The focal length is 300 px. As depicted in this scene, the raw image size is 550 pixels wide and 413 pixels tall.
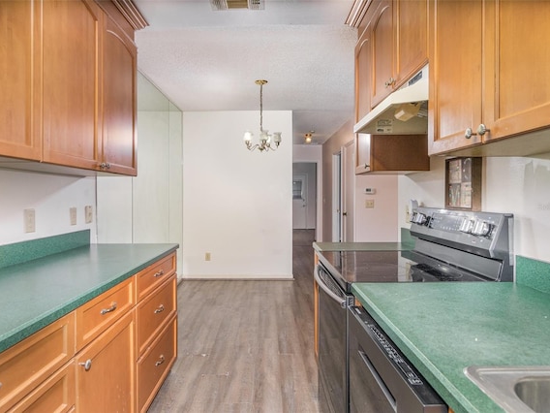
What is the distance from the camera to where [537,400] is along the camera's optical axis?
601 mm

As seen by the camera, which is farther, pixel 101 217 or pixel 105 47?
pixel 101 217

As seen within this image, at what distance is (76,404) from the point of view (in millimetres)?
1001

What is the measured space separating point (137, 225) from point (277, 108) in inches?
94.2

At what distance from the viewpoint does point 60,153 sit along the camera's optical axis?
49.1 inches

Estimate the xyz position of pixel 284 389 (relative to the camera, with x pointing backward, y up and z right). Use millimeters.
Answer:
(-1910, -1155, 55)

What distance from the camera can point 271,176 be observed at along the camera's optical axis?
4318 mm

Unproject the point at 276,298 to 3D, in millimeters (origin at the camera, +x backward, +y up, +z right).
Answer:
(-3578, -1086, 12)

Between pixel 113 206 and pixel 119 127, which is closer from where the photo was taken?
pixel 119 127

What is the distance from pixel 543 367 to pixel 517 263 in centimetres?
71

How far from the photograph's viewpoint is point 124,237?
2.67 metres

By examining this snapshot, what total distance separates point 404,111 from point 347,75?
6.23 ft

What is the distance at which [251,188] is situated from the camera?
432 cm

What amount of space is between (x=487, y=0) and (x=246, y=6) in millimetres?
1261

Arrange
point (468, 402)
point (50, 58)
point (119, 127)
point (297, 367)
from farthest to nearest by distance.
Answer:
point (297, 367), point (119, 127), point (50, 58), point (468, 402)

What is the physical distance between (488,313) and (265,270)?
3598 millimetres

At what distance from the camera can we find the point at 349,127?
4919 mm

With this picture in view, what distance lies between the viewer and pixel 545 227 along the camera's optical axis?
1115mm

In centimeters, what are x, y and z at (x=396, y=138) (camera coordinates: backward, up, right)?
(-187, 42, 74)

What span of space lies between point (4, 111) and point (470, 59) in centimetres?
156

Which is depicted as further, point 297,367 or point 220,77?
point 220,77

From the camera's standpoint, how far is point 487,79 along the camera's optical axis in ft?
3.07

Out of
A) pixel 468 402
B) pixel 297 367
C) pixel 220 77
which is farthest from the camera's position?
pixel 220 77
